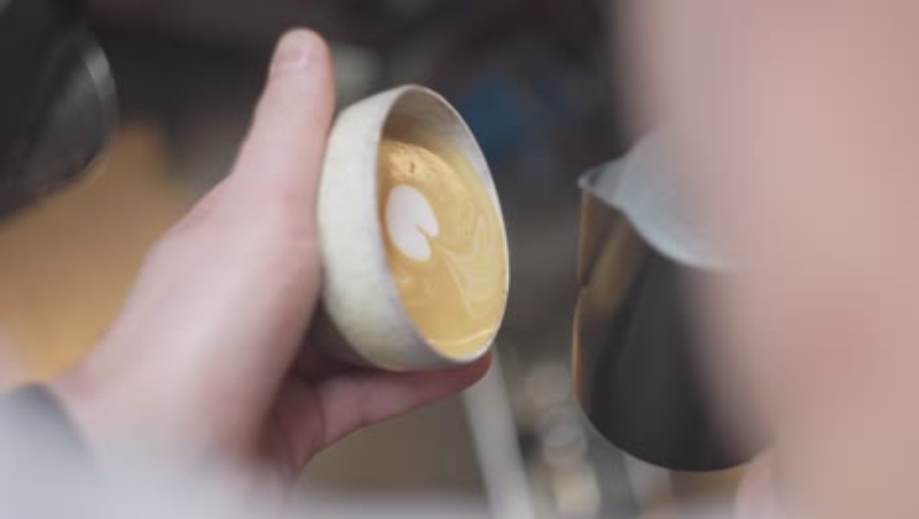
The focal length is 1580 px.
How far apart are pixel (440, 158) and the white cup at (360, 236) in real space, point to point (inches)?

3.1

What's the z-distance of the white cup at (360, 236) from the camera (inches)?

19.7

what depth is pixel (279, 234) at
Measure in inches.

20.1

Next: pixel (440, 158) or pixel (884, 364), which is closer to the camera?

pixel (884, 364)

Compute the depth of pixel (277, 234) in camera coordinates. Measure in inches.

20.2

